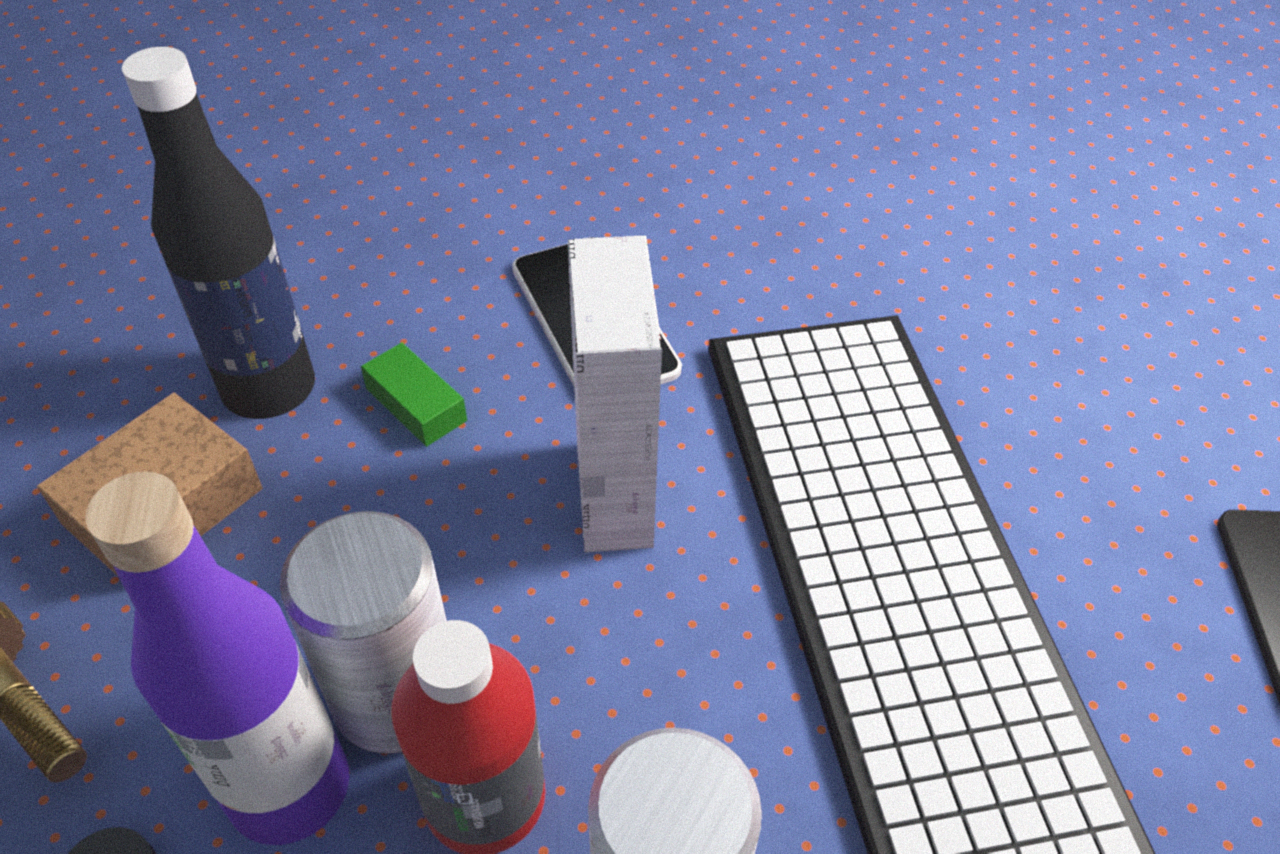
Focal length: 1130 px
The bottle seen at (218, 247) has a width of 2.3 in.
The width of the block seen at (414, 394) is 1.4 in.
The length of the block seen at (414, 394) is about 2.7 in.
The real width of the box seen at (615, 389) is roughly 1.6 in.
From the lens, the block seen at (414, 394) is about 27.3 in away.
